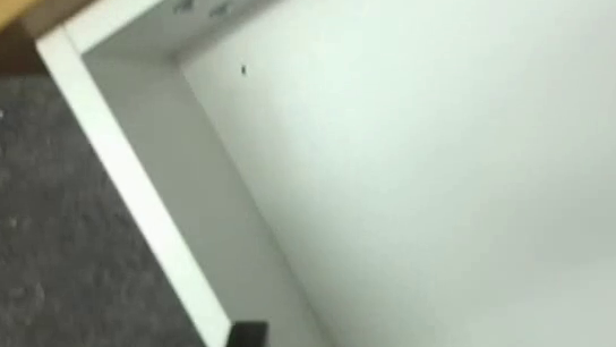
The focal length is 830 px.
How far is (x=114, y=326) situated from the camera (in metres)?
1.243

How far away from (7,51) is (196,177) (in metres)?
0.088

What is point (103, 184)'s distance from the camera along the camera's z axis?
119.9 cm

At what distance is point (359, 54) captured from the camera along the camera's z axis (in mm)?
382

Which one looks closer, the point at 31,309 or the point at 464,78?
the point at 464,78

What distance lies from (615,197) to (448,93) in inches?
3.44

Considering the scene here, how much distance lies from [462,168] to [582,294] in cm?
8.0

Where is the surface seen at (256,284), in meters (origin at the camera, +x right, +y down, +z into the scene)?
(-0.022, 0.048, 0.355)

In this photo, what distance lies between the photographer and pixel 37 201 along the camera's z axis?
1.225 metres

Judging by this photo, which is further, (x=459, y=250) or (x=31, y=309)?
(x=31, y=309)

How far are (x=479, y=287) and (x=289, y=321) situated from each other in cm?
9.2

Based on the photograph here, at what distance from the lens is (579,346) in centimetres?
37.9

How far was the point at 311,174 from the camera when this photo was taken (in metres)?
0.395

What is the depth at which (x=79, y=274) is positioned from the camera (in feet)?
4.051

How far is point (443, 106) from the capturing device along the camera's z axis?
0.378m

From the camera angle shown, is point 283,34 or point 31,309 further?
point 31,309

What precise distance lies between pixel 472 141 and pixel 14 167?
98.3cm

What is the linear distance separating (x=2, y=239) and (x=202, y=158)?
3.195 feet

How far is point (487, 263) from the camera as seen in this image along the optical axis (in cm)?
38.4

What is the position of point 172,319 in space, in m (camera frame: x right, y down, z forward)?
(-0.201, 0.217, 1.225)

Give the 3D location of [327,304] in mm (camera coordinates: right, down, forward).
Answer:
(10, 64, 403)
